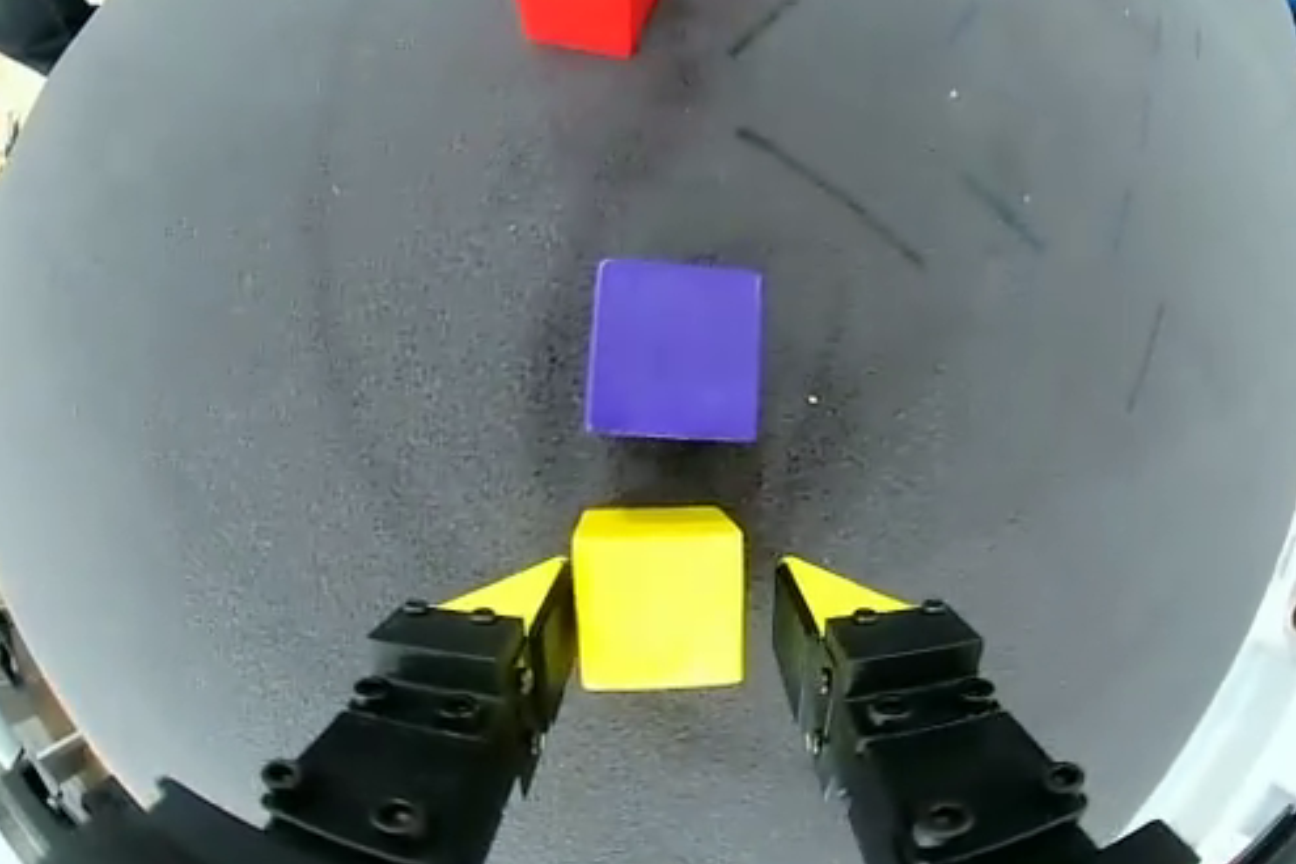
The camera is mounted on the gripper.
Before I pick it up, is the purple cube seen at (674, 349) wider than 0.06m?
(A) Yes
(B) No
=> B
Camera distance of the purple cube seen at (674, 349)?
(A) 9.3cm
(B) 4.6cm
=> A
